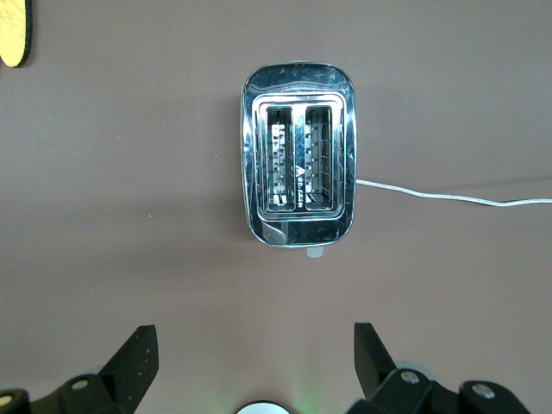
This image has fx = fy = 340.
the point at x=440, y=134 depth (from camera) = 0.624m
the toaster near x=297, y=153 distance from viewpoint = 0.448m
closest to lens, the point at x=102, y=375 or the point at x=137, y=287 = the point at x=102, y=375
lens-to-point at x=178, y=153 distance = 0.621m
depth of the point at x=329, y=290 = 0.675m
the point at x=190, y=366 distance from viewpoint = 0.699m
